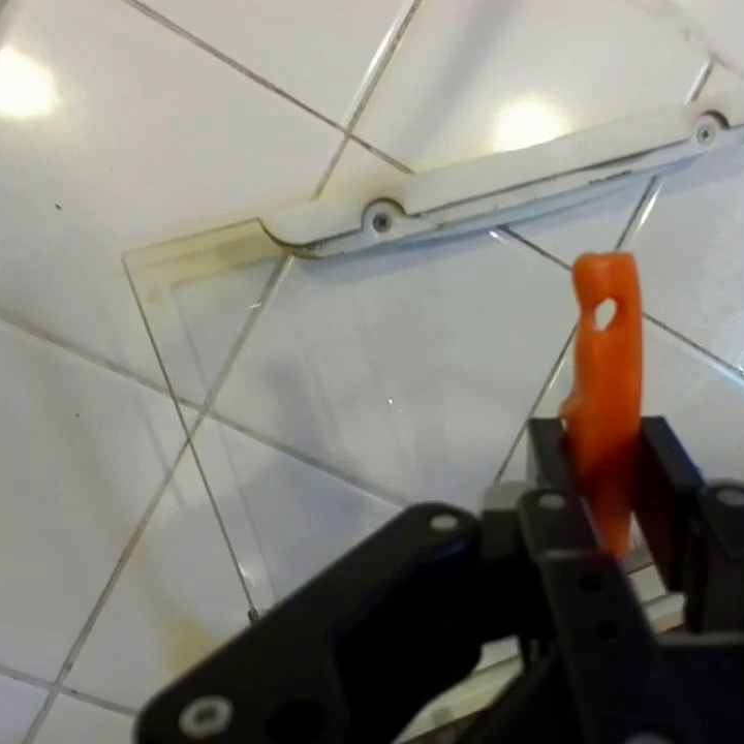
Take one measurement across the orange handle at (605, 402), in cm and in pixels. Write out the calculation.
True size ≈ 1.6 cm
Endpoints: (565, 399), (641, 406)
Size in pixels = √((641 - 565)² + (406 - 399)²) = 76 px
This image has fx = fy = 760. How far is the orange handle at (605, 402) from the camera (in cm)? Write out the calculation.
Depth = focal length × true size / size in pixels = 760 × 1.6 / 76 = 16.0 cm
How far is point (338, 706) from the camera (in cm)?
8.6
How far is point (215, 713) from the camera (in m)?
0.08
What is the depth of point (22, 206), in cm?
24.7
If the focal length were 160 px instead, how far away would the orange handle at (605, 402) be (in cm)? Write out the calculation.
Depth = focal length × true size / size in pixels = 160 × 1.6 / 76 = 3.4 cm
